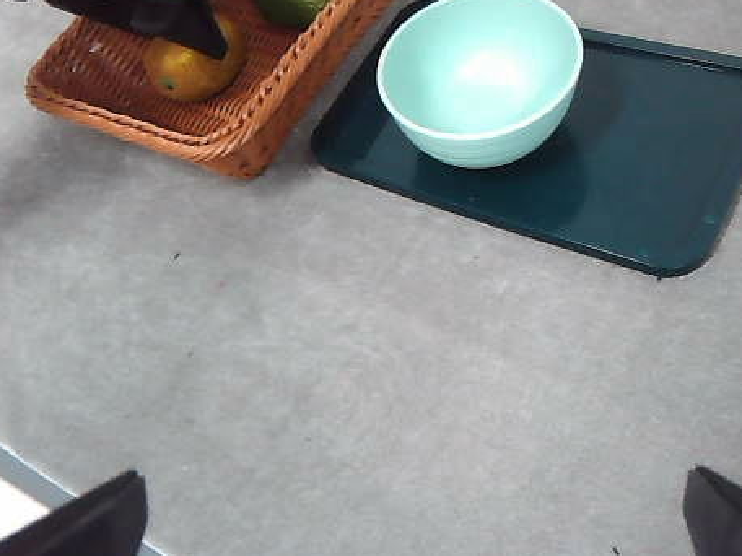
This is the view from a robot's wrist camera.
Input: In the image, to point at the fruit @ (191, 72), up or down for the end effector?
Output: up
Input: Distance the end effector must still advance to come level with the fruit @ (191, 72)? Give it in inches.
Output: 16.3 inches
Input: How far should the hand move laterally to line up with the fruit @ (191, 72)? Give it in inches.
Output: 5.9 inches left
